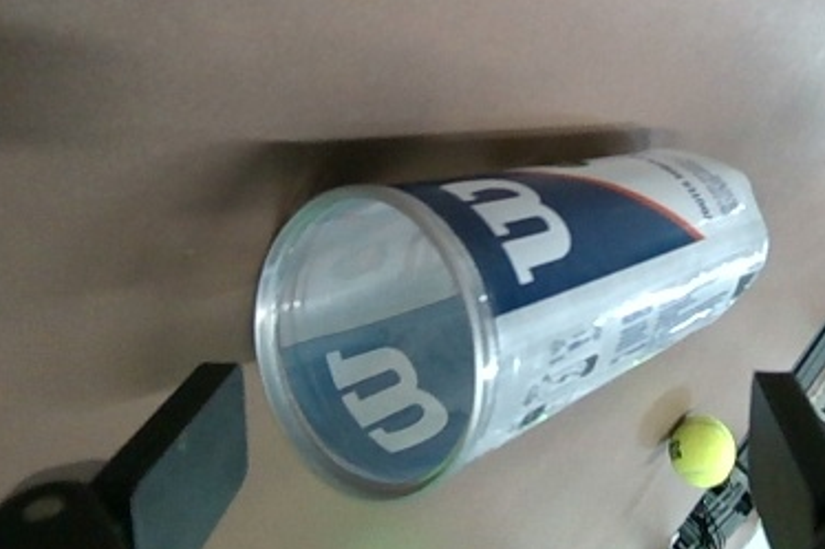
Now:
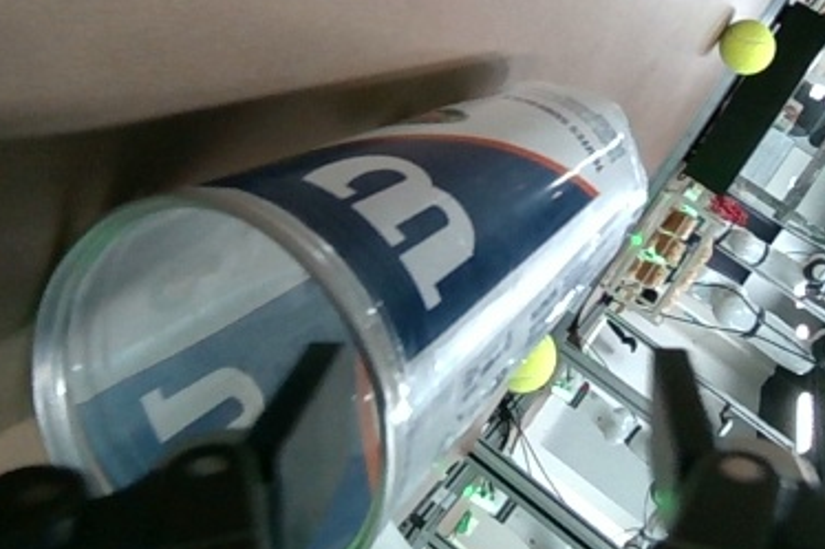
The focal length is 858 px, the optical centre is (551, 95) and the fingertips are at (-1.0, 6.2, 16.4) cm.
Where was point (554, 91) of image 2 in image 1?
[681, 157]
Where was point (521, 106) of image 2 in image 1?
[641, 163]
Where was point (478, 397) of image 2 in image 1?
[565, 368]
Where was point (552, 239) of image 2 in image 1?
[646, 263]
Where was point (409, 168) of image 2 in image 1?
[523, 190]
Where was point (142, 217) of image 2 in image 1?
[333, 202]
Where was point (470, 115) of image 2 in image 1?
[592, 164]
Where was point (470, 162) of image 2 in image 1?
[578, 193]
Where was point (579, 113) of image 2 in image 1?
[696, 173]
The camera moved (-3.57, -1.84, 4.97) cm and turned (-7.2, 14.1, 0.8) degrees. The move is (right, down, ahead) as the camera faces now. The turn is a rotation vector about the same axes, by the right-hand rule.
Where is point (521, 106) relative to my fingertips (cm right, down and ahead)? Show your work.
Same point in image 1: (641, 163)
Lens distortion: small
With the camera's turn undone = (641, 163) rotated by (7.2, -14.1, -0.8) degrees = (429, 55)
Parallax in x = 429 − 521 = -92 px
Pixels from centre = 429 − 551 = -122 px
Depth = (focal length × move right − pixels from centre × move ahead) ÷ parallax = (858 × (-3.57) − (-122) × 4.97) ÷ (-92) = (-3063.06 − (-606.34)) ÷ (-92) = -2456.72 ÷ (-92) = 26.7 cm
Right of the camera = (x − centre x) × depth ÷ focal length = (521 − 551) × 26.7 ÷ 858 = -0.9 cm
Down from the camera = (y − centre y) × depth ÷ focal length = (106 − 95) × 26.7 ÷ 858 = 0.3 cm
Offset = (right, down, depth) − fingertips = (-0.9, 0.3, 26.7) − (-1.0, 6.2, 16.4) = (0.1, -5.9, 10.3) cm
Would closing now pinch that exact spot? no
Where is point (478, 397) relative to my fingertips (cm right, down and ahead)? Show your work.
Same point in image 1: (565, 368)
Lens distortion: small
With the camera's turn undone = (565, 368) rotated by (7.2, -14.1, -0.8) degrees = (356, 259)
Parallax in y = 259 − 397 = -138 px
Pixels from centre = 259 − 95 = 164 px
Depth = (focal length × move down − pixels from centre × move ahead) ÷ parallax = (858 × (-1.84) − 164 × 4.97) ÷ (-138) = (-1578.72 − 815.08) ÷ (-138) = -2393.8 ÷ (-138) = 17.3 cm
Right of the camera = (x − centre x) × depth ÷ focal length = (478 − 551) × 17.3 ÷ 858 = -1.5 cm
Down from the camera = (y − centre y) × depth ÷ focal length = (397 − 95) × 17.3 ÷ 858 = 6.1 cm
Offset = (right, down, depth) − fingertips = (-1.5, 6.1, 17.3) − (-1.0, 6.2, 16.4) = (-0.5, -0.1, 0.9) cm
Would closing now pinch that exact spot? maybe
